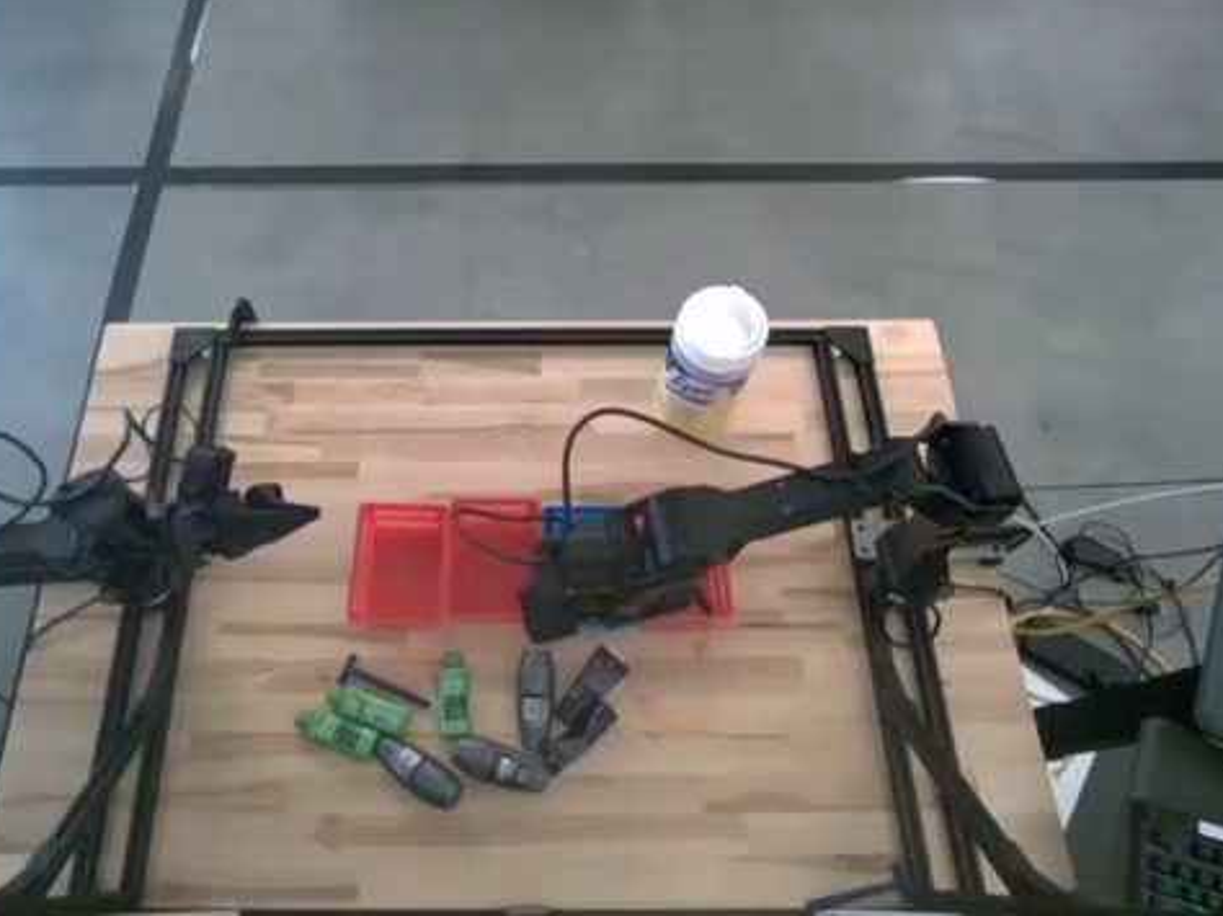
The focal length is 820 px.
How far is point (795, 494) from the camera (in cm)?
68.0
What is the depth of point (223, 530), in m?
0.794
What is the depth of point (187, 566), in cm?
76.5
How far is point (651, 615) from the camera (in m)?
0.892
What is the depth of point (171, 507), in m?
0.839
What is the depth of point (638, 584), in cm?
72.1
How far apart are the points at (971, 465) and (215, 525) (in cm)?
67.7
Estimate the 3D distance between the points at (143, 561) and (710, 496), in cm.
62.6
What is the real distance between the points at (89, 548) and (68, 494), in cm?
6.5
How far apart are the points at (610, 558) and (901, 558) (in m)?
0.376
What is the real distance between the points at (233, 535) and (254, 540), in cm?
2.1
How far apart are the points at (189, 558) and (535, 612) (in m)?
0.335
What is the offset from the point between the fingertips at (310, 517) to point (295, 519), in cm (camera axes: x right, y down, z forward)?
-0.9, 0.0, -2.6
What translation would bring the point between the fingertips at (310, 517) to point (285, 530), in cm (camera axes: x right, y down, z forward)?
-1.9, 1.1, -2.7
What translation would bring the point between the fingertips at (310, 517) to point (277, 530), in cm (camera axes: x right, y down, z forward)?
-2.7, 1.1, -2.7
